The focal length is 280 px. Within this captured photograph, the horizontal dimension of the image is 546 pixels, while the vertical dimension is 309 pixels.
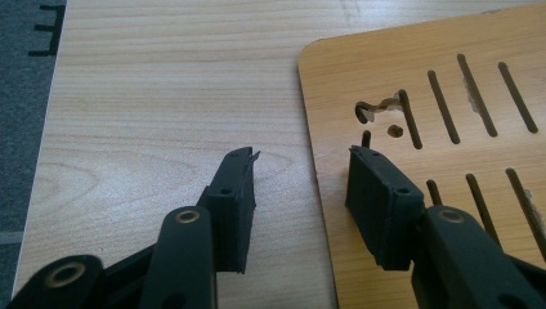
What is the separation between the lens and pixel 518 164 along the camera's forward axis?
0.094m

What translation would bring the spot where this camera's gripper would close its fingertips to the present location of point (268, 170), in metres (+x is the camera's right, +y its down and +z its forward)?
(-0.012, -0.001, 0.005)

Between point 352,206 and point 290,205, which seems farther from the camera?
point 290,205

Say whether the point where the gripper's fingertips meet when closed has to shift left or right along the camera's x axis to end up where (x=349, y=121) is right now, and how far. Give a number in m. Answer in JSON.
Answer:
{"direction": "right", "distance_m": 0.020}

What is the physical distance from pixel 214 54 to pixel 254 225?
3.34 inches

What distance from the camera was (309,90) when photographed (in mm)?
130

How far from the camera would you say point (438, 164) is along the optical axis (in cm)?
9.7

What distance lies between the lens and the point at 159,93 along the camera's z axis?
125mm

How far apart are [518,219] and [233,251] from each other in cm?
9.0

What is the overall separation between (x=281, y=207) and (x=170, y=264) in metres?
0.065

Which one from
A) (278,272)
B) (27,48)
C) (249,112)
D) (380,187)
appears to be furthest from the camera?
(27,48)

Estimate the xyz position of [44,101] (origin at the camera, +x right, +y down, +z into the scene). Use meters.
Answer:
(-0.648, -0.152, 0.783)

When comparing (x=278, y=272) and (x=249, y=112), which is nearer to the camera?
(x=278, y=272)

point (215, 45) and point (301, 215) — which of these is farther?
point (215, 45)

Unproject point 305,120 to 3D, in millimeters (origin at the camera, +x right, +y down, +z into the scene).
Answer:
(15, -16, 130)

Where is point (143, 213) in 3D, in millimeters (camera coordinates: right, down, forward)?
(-49, 22, 106)

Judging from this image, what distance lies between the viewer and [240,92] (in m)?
0.131

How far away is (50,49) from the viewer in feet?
2.783

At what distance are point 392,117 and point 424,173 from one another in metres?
0.023

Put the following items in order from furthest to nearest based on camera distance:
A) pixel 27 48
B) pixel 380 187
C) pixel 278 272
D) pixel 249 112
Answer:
pixel 27 48 → pixel 249 112 → pixel 278 272 → pixel 380 187

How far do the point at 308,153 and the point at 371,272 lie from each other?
5.3 cm

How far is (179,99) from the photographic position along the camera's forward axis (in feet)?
0.412

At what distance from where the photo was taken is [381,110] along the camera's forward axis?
107 mm

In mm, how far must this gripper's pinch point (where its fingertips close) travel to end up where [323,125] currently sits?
25

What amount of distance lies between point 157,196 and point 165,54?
0.227ft

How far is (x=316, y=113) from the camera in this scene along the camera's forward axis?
125mm

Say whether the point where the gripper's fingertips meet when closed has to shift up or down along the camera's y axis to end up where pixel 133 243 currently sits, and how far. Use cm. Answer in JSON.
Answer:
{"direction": "down", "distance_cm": 2.5}
